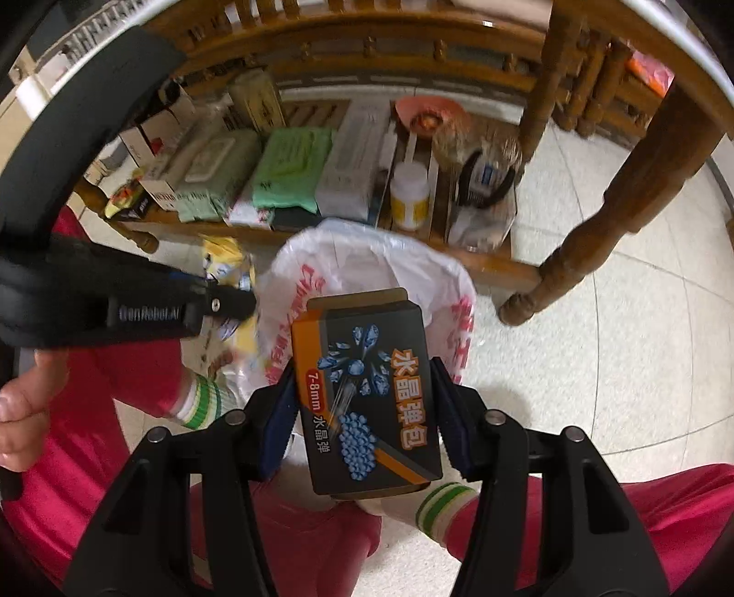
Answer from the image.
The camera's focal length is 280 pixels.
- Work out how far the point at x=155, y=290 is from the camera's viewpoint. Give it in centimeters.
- 6.9 cm
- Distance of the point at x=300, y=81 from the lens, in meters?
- 0.876 m
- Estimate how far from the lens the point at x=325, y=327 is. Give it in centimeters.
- 10.2 cm
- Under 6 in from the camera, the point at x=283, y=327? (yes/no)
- no
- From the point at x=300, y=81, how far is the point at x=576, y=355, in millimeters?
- 1271 mm
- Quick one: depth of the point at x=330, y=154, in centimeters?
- 35.2 cm
